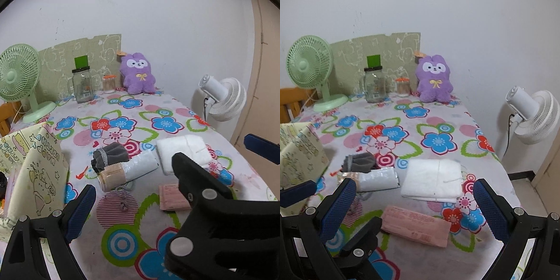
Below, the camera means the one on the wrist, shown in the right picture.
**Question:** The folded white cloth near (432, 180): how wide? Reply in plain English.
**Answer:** Approximately 8.8 centimetres.

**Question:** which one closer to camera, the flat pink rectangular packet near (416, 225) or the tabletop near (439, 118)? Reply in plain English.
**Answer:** The flat pink rectangular packet is closest.

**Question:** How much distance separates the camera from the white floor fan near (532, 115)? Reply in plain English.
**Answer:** It's roughly 49.6 centimetres from the lens.

